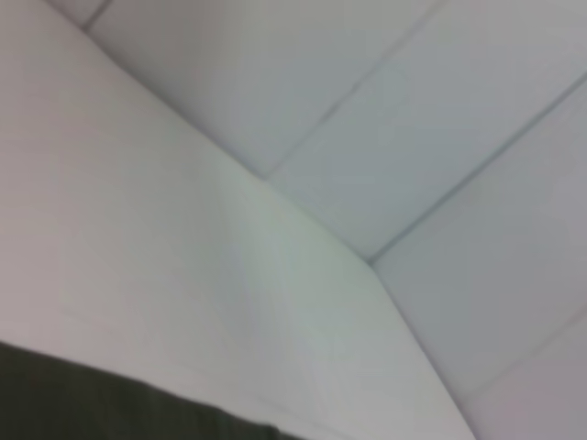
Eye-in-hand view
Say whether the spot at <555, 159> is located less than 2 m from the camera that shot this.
Yes
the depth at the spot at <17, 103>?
About 0.525 m
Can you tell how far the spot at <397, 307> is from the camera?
About 1.174 m
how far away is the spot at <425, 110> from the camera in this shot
About 1.050 m
